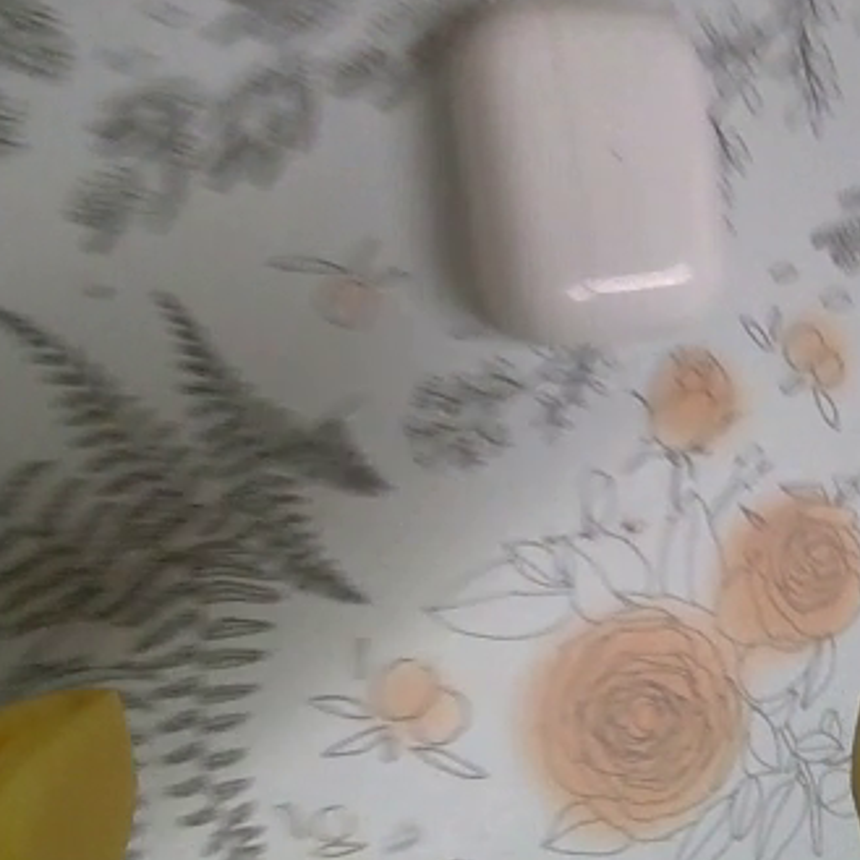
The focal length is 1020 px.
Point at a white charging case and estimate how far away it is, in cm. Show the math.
Position in the image: (581, 168)
Endpoints: (448, 180), (713, 154)
Span in pixels = √((713 - 448)² + (180 - 154)²) = 266 px
True span ≈ 4.7 cm
Depth = focal length · true span / span in pixels = 1020 · 4.7 / 266 = 18.0 cm
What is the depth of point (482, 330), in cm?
18.2
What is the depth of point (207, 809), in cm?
16.5
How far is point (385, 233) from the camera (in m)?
0.179
